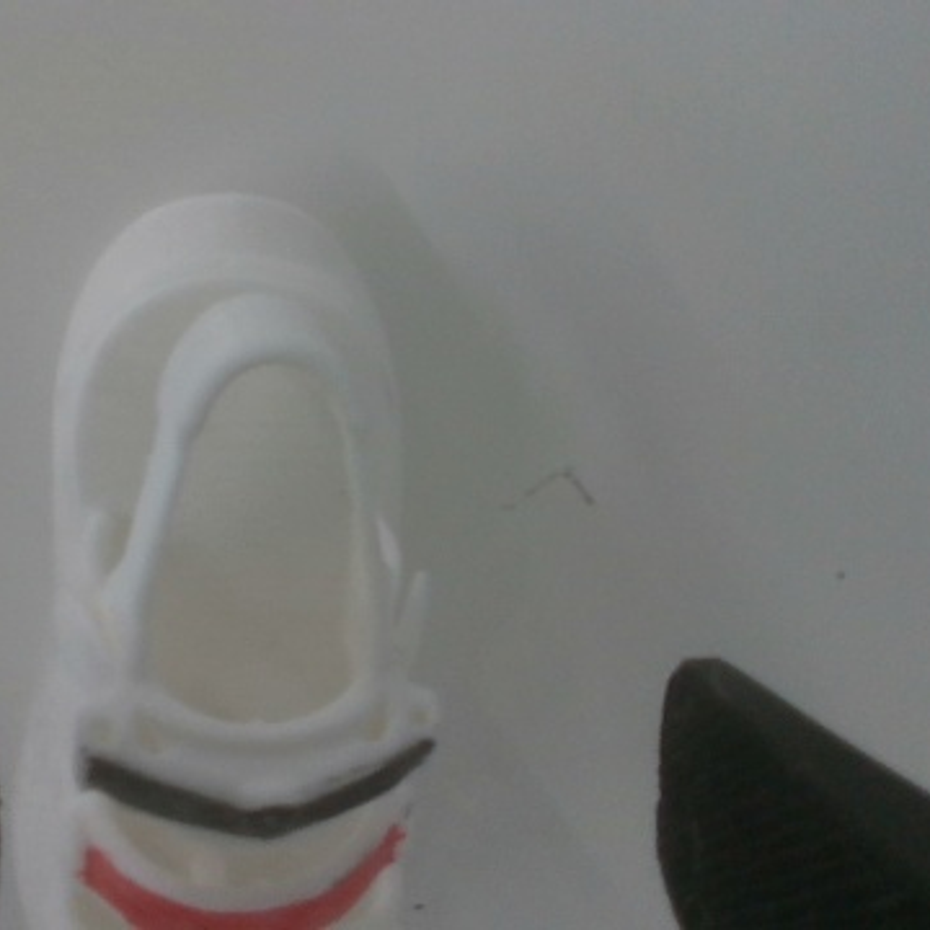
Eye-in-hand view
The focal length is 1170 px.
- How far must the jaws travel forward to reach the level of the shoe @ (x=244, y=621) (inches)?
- 1.7 inches.
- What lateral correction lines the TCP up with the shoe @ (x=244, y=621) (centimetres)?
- Left: 1.3 centimetres.
